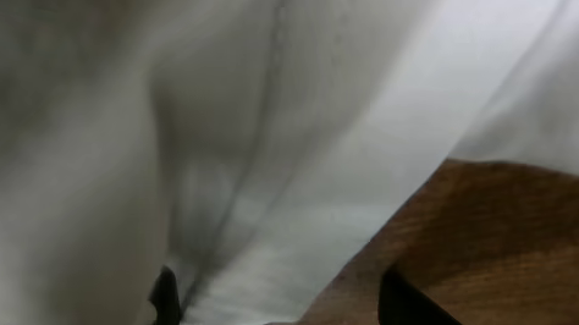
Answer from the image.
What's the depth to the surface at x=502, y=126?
6.3 centimeters, roughly.
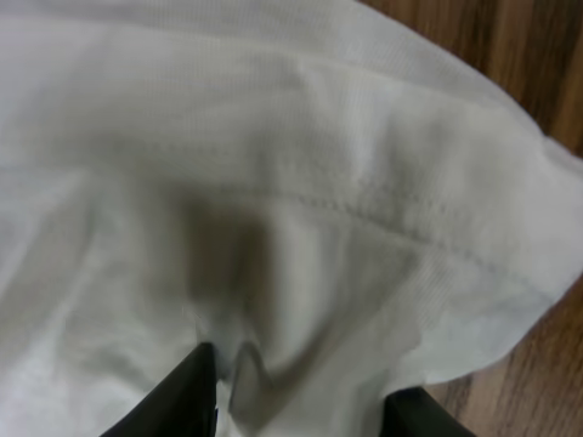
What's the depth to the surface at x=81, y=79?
7.1 centimeters, roughly.
